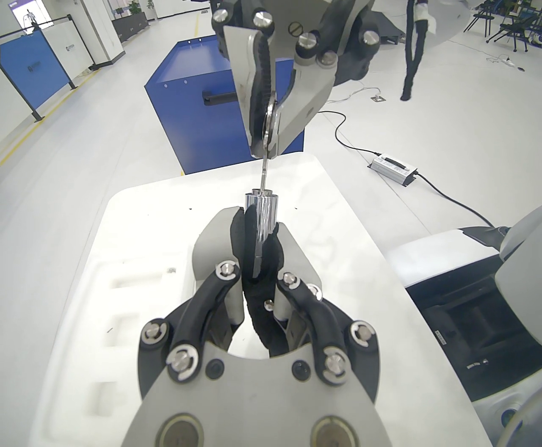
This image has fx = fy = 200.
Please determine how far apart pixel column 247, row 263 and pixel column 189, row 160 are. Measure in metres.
Approximately 0.606 metres.
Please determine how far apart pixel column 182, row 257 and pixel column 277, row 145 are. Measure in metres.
Approximately 0.331 metres.
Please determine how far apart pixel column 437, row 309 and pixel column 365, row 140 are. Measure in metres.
Approximately 1.462 metres.
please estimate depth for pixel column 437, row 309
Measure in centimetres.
Approximately 59.5 centimetres.
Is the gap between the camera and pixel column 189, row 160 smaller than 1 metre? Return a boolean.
True
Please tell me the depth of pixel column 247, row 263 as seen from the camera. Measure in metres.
Approximately 0.114 metres.
